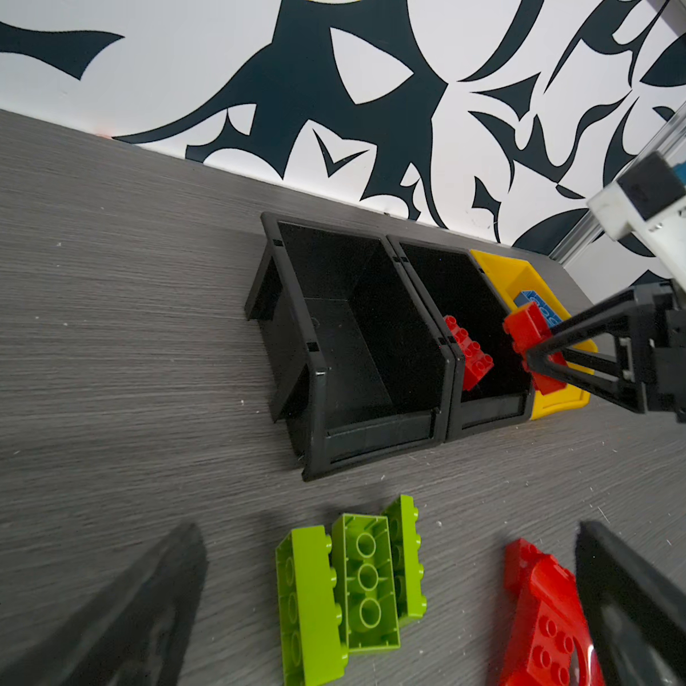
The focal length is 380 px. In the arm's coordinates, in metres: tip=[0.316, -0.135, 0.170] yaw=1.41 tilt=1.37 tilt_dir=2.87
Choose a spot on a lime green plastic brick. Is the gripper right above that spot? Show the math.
Lime green plastic brick: at (312, 646)
Going straight down, the gripper lands at: (235, 677)
Error right in the image ≈ 0.026 m
Error up in the image ≈ 0.007 m
Image right, in the arm's axes = (cos(yaw), sin(yaw)) = (cos(1.41), sin(1.41)) = (0.160, 0.987)
Image up, in the arm's axes = (-sin(yaw), cos(yaw)) = (-0.987, 0.160)
Move = error right × image right + error up × image up = 0.026 × (0.160, 0.987) + 0.007 × (-0.987, 0.160) = (-0.003, 0.027) m
Goal = tip + move = (0.316, -0.135) + (-0.003, 0.027) = (0.313, -0.108) m
Length of the move = √((-0.003)² + 0.027²) = 0.027 m
Lined up (within 0.02 m)? 0.027 ≥ 0.02, so no
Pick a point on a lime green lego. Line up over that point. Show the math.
Lime green lego: at (362, 591)
Going straight down, the gripper lands at: (235, 677)
Error right in the image ≈ 0.055 m
Error up in the image ≈ 0.034 m
Image right, in the arm's axes = (cos(yaw), sin(yaw)) = (cos(1.41), sin(1.41)) = (0.160, 0.987)
Image up, in the arm's axes = (-sin(yaw), cos(yaw)) = (-0.987, 0.160)
Move = error right × image right + error up × image up = 0.055 × (0.160, 0.987) + 0.034 × (-0.987, 0.160) = (-0.025, 0.060) m
Goal = tip + move = (0.316, -0.135) + (-0.025, 0.060) = (0.291, -0.075) m
Length of the move = √((-0.025)² + 0.060²) = 0.065 m
Lined up to begin with (within 0.02 m)? 0.065 ≥ 0.02, so no
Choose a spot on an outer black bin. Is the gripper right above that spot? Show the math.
Outer black bin: at (362, 361)
Going straight down, the gripper lands at: (235, 677)
Error right in the image ≈ 0.054 m
Error up in the image ≈ 0.217 m
Image right, in the arm's axes = (cos(yaw), sin(yaw)) = (cos(1.41), sin(1.41)) = (0.160, 0.987)
Image up, in the arm's axes = (-sin(yaw), cos(yaw)) = (-0.987, 0.160)
Move = error right × image right + error up × image up = 0.054 × (0.160, 0.987) + 0.217 × (-0.987, 0.160) = (-0.206, 0.088) m
Goal = tip + move = (0.316, -0.135) + (-0.206, 0.088) = (0.110, -0.047) m
Length of the move = √((-0.206)² + 0.088²) = 0.224 m
Lined up (within 0.02 m)? 0.224 ≥ 0.02, so no
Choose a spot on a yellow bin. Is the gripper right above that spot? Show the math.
Yellow bin: at (510, 272)
Going straight down, the gripper lands at: (235, 677)
Error right in the image ≈ 0.223 m
Error up in the image ≈ 0.381 m
Image right, in the arm's axes = (cos(yaw), sin(yaw)) = (cos(1.41), sin(1.41)) = (0.160, 0.987)
Image up, in the arm's axes = (-sin(yaw), cos(yaw)) = (-0.987, 0.160)
Move = error right × image right + error up × image up = 0.223 × (0.160, 0.987) + 0.381 × (-0.987, 0.160) = (-0.340, 0.281) m
Goal = tip + move = (0.316, -0.135) + (-0.340, 0.281) = (-0.024, 0.146) m
Length of the move = √((-0.340)² + 0.281²) = 0.441 m
Lined up (within 0.02 m)? 0.441 ≥ 0.02, so no
